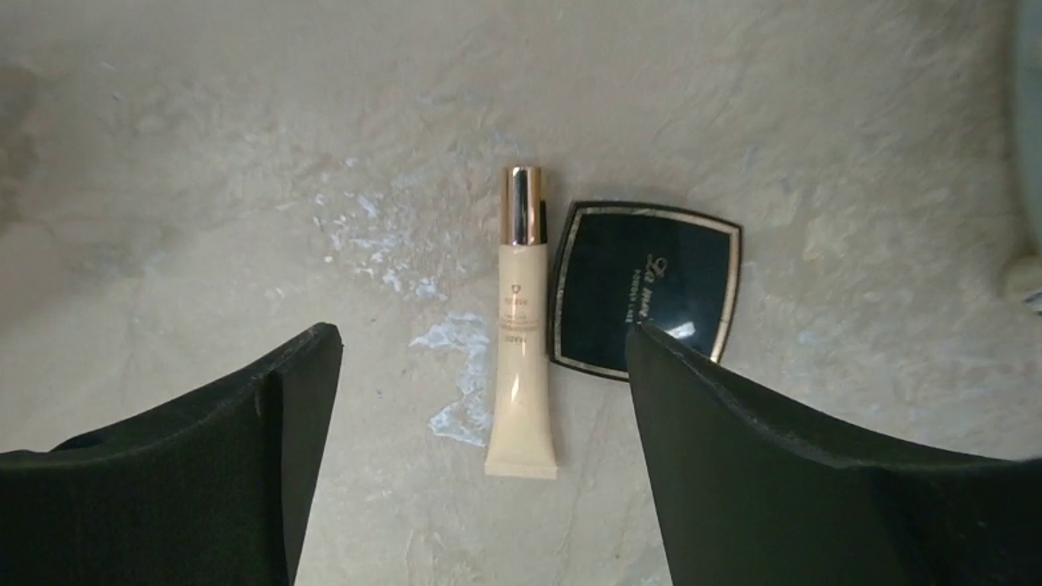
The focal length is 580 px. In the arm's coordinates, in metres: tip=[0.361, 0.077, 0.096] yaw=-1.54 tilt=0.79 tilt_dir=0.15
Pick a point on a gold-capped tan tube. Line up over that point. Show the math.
Gold-capped tan tube: pixel (519, 452)
Going straight down, the gripper lands at: (506, 298)
Gap right in the image ~ 0.004 m
Gap up in the image ~ -0.064 m
Image right, in the arm's axes = (cos(yaw), sin(yaw)) = (cos(-1.54), sin(-1.54)) = (0.031, -1.000)
Image up, in the arm's axes = (-sin(yaw), cos(yaw)) = (1.000, 0.031)
Move = gap right * image right + gap up * image up = 0.004 * (0.031, -1.000) + (-0.064) * (1.000, 0.031) = (-0.064, -0.006) m
Goal = tip + move = (0.361, 0.077) + (-0.064, -0.006) = (0.297, 0.071) m
Distance to move = sqrt((-0.064)**2 + (-0.006)**2) = 0.064 m
Lined up before the move (within 0.02 m)? 0.064 >= 0.02, so no
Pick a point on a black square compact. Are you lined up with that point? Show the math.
Black square compact: pixel (649, 257)
Going straight down, the gripper lands at: (506, 298)
Gap right in the image ~ 0.051 m
Gap up in the image ~ 0.015 m
Image right, in the arm's axes = (cos(yaw), sin(yaw)) = (cos(-1.54), sin(-1.54)) = (0.031, -1.000)
Image up, in the arm's axes = (-sin(yaw), cos(yaw)) = (1.000, 0.031)
Move = gap right * image right + gap up * image up = 0.051 * (0.031, -1.000) + 0.015 * (1.000, 0.031) = (0.017, -0.051) m
Goal = tip + move = (0.361, 0.077) + (0.017, -0.051) = (0.378, 0.026) m
Distance to move = sqrt(0.017**2 + (-0.051)**2) = 0.054 m
Lined up (within 0.02 m)? 0.054 >= 0.02, so no
